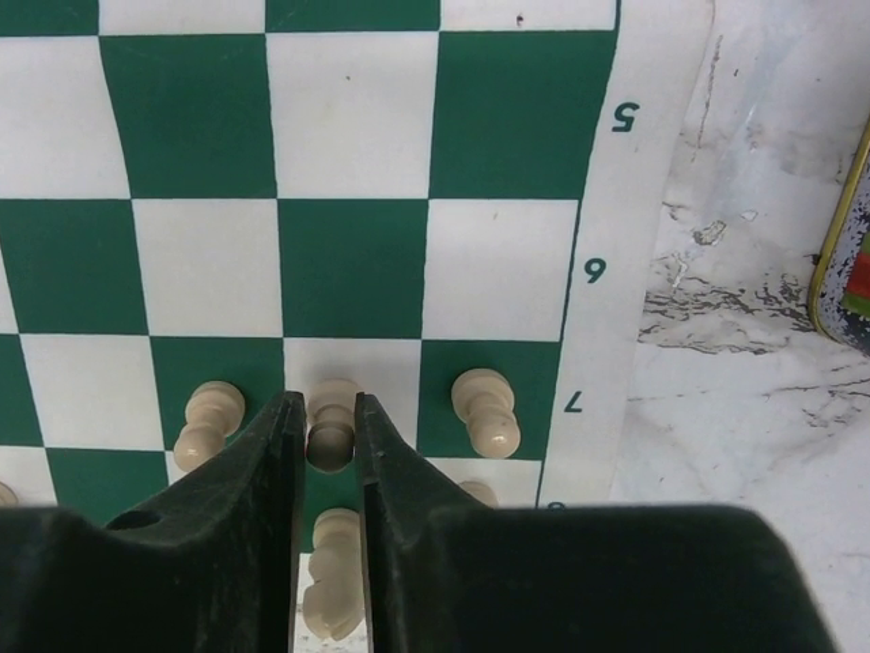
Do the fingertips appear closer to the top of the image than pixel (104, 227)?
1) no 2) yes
1
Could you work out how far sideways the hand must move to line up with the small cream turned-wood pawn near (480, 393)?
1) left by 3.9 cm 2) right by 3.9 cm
2
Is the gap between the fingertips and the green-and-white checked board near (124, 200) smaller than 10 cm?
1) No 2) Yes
2
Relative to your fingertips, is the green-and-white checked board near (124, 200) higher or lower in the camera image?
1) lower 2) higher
2
